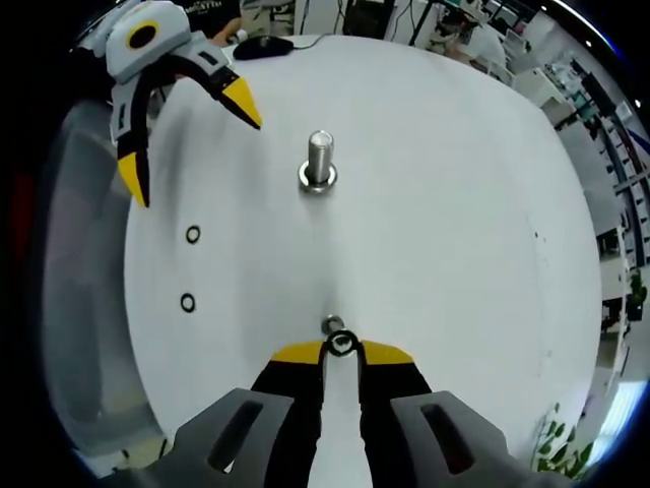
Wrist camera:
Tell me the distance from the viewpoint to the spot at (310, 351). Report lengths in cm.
~9.3 cm.

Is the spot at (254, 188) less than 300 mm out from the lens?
Yes.

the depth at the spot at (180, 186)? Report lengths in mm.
~188 mm.

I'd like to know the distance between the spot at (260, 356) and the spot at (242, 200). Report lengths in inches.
~5.7 in.

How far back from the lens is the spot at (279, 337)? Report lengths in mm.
~171 mm.

